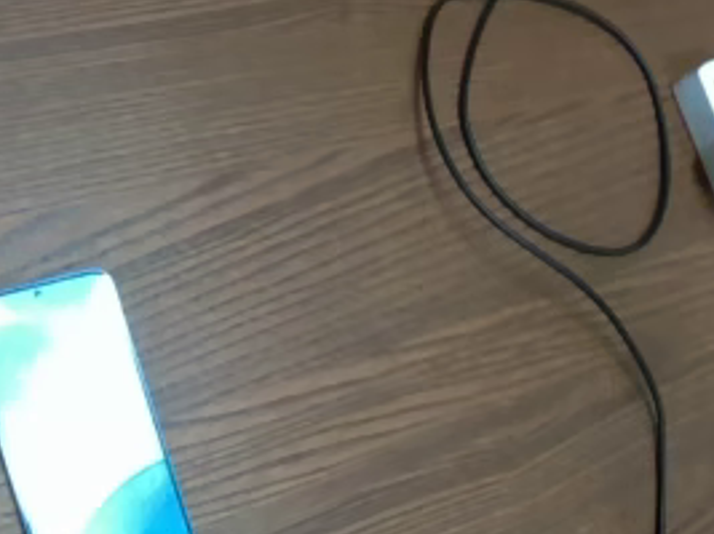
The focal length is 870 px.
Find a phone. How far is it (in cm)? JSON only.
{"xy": [65, 388], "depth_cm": 42.0}
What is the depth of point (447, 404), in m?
0.506
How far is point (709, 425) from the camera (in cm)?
57.8
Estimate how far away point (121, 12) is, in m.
0.477
